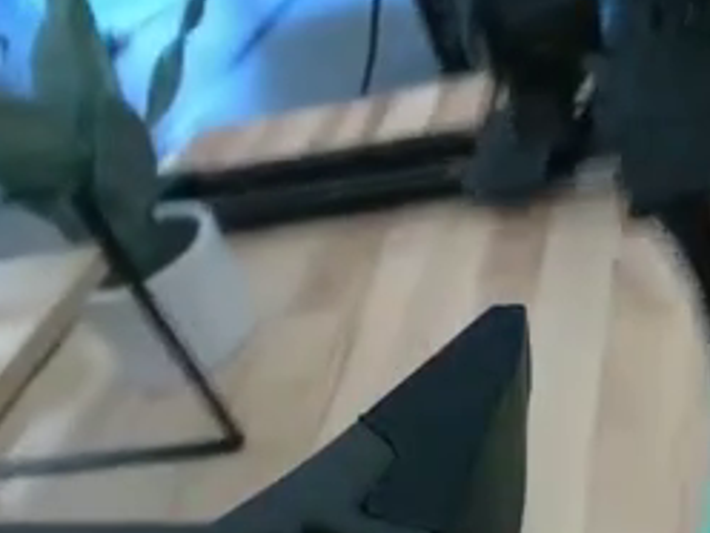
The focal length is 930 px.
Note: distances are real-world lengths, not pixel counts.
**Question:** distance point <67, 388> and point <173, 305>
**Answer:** That's roughly 12.6 cm.

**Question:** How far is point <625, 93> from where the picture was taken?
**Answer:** The camera is 29.6 cm from point <625, 93>.

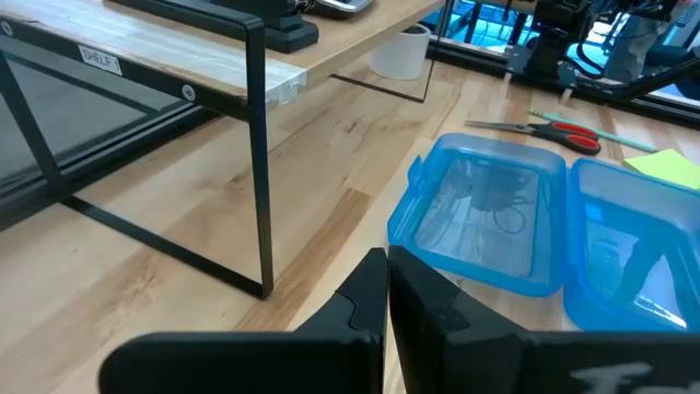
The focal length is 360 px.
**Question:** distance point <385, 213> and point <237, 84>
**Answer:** That's roughly 20.5 cm.

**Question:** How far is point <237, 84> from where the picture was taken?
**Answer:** The camera is 16.8 cm from point <237, 84>.

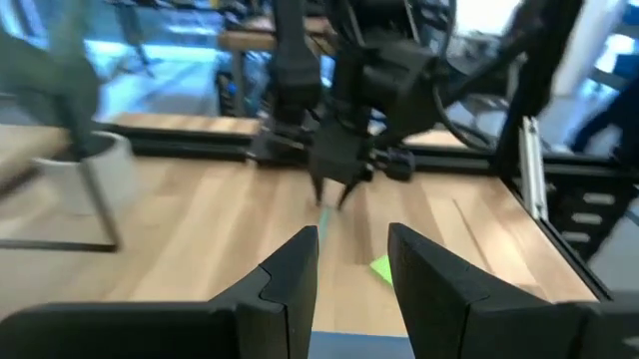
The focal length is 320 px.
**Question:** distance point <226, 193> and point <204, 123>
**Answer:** That's roughly 26.1 cm.

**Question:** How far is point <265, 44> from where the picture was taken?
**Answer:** The camera is 167.0 cm from point <265, 44>.

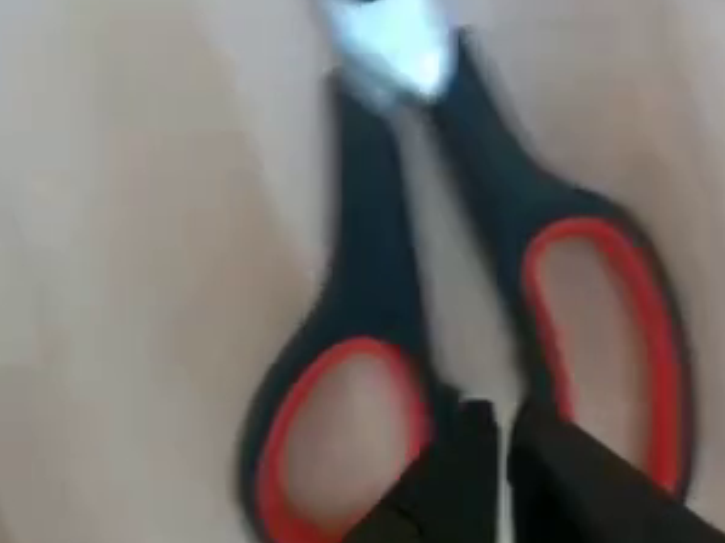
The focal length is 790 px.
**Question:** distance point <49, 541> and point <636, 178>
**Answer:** That's roughly 12.7 cm.

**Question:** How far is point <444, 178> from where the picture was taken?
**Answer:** The camera is 14.4 cm from point <444, 178>.

